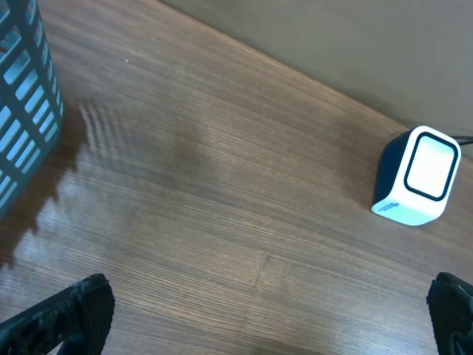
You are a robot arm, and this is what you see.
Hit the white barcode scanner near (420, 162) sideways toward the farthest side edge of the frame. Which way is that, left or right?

left

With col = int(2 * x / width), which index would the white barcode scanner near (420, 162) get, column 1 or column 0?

column 1

